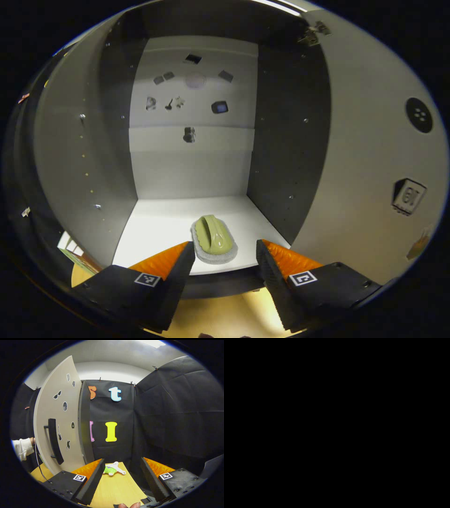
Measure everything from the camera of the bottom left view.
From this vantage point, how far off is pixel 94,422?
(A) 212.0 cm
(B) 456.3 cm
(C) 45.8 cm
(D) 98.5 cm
(D) 98.5 cm
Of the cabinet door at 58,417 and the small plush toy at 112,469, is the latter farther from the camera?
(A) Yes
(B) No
(A) Yes
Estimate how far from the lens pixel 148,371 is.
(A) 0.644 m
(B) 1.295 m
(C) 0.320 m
(B) 1.295 m
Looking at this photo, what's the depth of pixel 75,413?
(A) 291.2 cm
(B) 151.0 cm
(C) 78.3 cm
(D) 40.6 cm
(D) 40.6 cm
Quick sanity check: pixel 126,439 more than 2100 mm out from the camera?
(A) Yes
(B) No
(B) No
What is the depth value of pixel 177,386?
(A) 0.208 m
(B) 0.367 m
(B) 0.367 m
